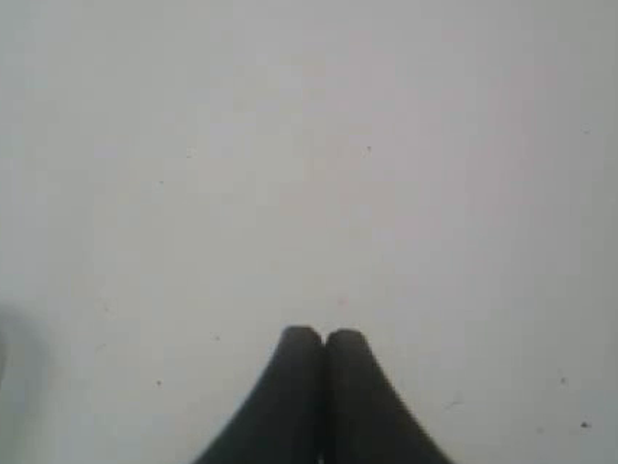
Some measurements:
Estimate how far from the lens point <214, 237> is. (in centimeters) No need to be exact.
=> Roughly 33 cm.
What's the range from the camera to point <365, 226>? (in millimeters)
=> Roughly 335 mm.
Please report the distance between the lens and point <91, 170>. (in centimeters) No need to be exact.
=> Roughly 34 cm.
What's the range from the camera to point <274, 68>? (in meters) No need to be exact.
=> Roughly 0.37 m.
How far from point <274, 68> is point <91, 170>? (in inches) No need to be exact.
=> Roughly 4 in.
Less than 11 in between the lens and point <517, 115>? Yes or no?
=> No.
